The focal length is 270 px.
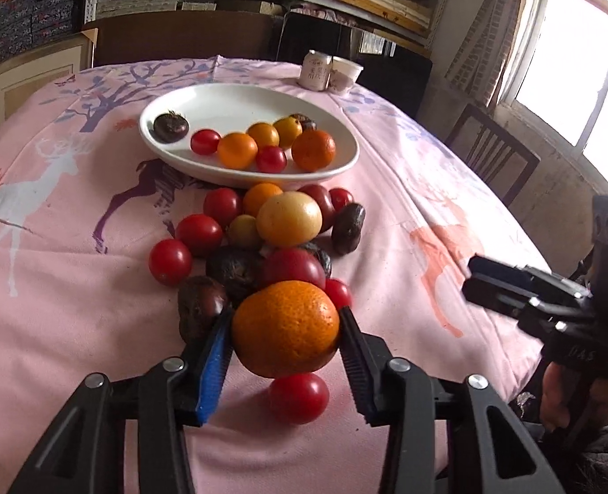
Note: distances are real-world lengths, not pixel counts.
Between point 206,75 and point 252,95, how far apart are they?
8.36 inches

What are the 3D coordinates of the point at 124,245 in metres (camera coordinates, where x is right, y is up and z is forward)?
(-0.133, 0.001, 0.172)

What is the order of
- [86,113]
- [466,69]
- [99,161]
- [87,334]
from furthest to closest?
[466,69] → [86,113] → [99,161] → [87,334]

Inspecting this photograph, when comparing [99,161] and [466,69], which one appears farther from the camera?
[466,69]

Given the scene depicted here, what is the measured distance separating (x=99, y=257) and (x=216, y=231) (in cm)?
9.3

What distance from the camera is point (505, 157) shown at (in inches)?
29.40

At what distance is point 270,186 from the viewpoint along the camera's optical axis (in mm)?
205

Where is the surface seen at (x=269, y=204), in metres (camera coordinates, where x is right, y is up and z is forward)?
(-0.022, 0.027, 0.171)

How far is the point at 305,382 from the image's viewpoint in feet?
0.393

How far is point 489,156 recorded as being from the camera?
0.797 m

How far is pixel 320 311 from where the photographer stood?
10.2 centimetres

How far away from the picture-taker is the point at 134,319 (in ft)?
0.458

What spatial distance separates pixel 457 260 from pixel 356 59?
133.3cm

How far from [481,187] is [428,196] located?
0.177 metres

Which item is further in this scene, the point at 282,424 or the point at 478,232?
the point at 478,232

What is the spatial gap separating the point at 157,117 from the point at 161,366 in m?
0.268

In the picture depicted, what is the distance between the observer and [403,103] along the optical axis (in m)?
1.418

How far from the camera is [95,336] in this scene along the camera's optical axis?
0.122 metres

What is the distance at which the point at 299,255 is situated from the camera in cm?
14.6

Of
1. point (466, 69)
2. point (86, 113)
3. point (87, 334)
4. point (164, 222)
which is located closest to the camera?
point (87, 334)

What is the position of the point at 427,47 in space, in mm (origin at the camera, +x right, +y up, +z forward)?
(836, 1292, 1288)

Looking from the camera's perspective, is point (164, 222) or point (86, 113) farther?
point (86, 113)
